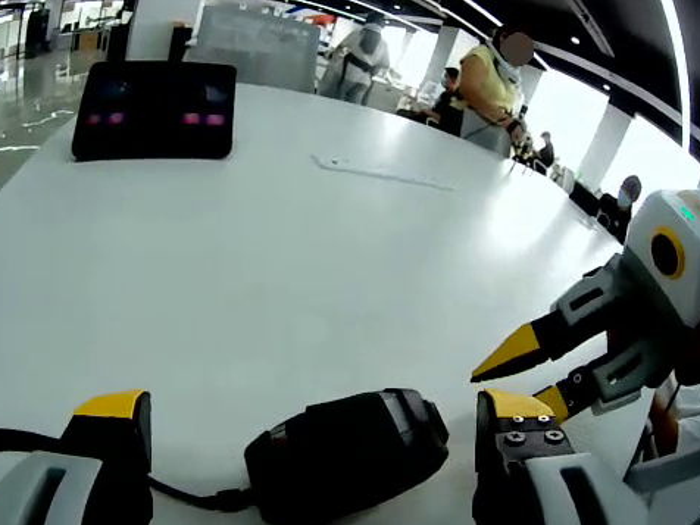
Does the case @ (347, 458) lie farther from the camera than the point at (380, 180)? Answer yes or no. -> no
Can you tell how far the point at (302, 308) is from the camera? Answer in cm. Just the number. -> 24.2
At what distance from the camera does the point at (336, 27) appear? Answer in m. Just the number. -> 4.822
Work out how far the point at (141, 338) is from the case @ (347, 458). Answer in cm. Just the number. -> 15.7
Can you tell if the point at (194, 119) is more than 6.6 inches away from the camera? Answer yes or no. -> yes
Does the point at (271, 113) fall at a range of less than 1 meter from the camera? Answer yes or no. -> yes
